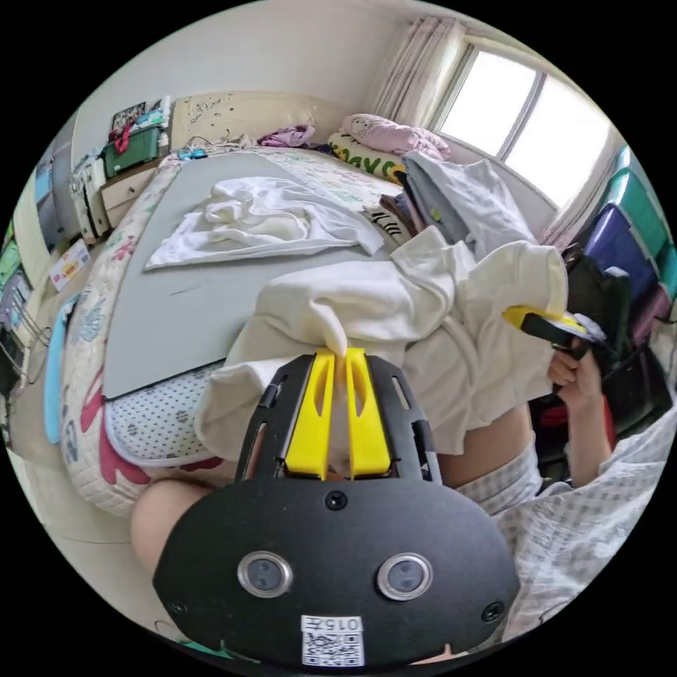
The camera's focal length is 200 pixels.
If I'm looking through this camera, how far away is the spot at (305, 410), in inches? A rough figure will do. 3 inches from the camera.
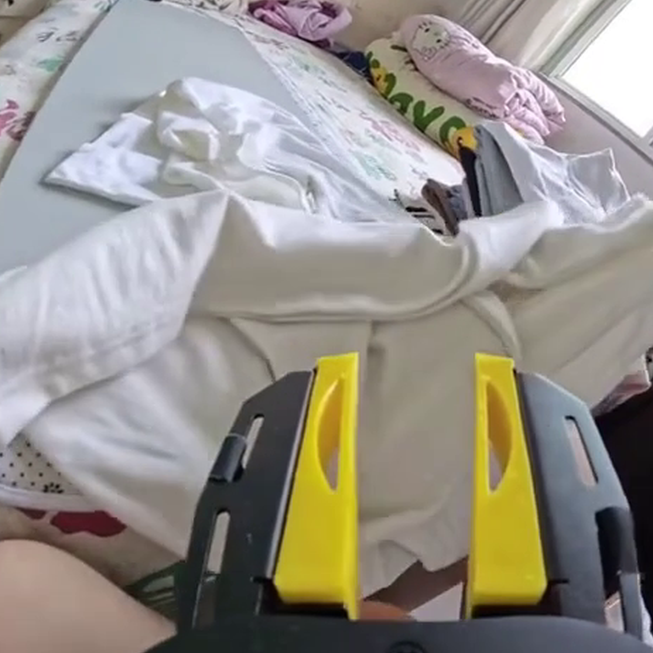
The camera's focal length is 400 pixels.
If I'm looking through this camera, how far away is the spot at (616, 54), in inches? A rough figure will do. 61 inches from the camera.
